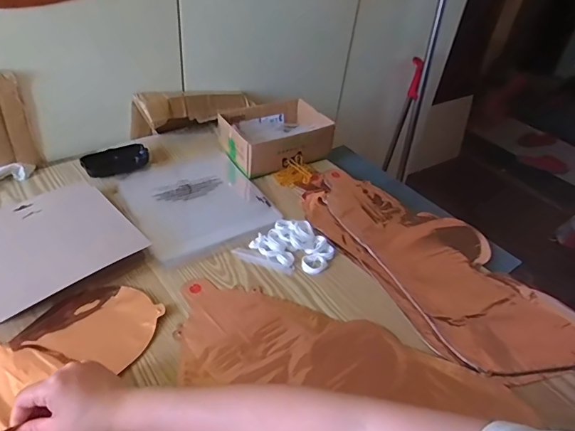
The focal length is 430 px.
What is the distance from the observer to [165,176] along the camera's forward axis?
727mm

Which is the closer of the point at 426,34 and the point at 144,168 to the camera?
the point at 144,168

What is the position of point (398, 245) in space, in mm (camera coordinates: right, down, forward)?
(170, 45, 668)

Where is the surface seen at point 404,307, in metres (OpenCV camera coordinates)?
(0.156, 0.123, 0.582)

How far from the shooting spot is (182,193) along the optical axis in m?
0.699

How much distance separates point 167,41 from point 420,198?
0.561 meters

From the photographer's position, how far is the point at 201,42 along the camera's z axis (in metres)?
1.241

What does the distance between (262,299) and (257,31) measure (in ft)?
2.881

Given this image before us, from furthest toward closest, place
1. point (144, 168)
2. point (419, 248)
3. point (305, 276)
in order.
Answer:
1. point (144, 168)
2. point (419, 248)
3. point (305, 276)

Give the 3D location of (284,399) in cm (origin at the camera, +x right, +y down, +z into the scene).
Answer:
(-0.3, 15.0, 34.9)

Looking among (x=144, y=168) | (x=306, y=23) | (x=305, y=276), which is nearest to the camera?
(x=305, y=276)

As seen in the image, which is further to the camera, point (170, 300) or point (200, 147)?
point (200, 147)

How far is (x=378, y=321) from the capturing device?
22.01 inches

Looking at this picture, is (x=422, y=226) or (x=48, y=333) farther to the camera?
(x=422, y=226)

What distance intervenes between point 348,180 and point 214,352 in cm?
40.0

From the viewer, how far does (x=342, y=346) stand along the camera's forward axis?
0.518 meters

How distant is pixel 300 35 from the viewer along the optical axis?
1.147 m

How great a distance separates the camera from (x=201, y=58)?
50.61 inches

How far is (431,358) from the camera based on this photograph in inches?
20.62

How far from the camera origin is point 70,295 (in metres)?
0.534

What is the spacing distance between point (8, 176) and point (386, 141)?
1203 mm

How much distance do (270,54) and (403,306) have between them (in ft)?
2.920

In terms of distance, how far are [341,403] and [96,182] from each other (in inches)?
21.82
